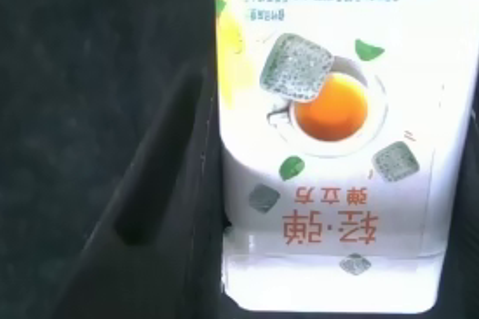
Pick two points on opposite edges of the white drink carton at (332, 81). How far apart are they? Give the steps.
Actual size ≈ 4.5 cm
Endpoints: (218, 81), (474, 81)
Size in the image = 474 - 218 = 256 px
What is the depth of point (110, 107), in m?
0.126
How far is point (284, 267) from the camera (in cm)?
11.7
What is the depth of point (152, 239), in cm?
8.9
